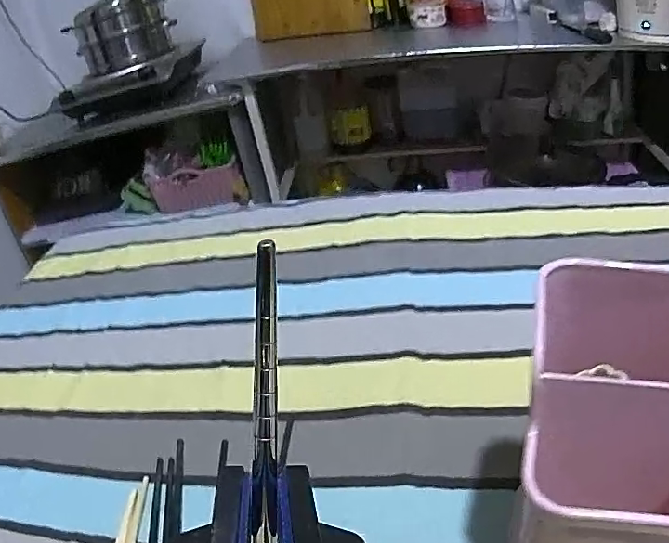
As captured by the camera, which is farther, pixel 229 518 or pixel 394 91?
pixel 394 91

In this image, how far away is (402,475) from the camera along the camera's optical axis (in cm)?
30.3

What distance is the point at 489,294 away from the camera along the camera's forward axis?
0.429m

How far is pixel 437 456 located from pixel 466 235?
24.9 cm

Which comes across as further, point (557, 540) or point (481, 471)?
point (481, 471)

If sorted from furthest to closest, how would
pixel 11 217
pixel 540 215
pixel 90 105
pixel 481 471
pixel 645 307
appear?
1. pixel 11 217
2. pixel 90 105
3. pixel 540 215
4. pixel 481 471
5. pixel 645 307

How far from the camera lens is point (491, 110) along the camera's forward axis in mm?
1482

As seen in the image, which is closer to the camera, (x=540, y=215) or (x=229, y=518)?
(x=229, y=518)

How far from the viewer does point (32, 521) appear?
0.304m

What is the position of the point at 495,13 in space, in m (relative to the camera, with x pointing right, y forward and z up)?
(0.446, 1.388, 0.697)

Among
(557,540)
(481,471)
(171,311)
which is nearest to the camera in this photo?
(557,540)

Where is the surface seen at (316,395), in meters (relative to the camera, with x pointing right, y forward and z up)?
(-0.011, 0.368, -0.081)

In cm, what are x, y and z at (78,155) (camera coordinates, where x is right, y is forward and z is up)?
(-69.2, 144.7, 33.7)

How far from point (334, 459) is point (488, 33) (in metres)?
1.173

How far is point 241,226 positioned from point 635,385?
1.567ft

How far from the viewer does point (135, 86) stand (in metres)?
1.198

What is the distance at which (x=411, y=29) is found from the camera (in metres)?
1.358

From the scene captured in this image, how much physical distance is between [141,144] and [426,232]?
111.4cm

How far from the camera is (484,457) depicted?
1.000 ft

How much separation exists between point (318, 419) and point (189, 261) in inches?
10.39

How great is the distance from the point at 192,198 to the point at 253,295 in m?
0.892

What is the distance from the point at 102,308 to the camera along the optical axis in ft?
1.664

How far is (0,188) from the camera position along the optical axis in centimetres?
133.3
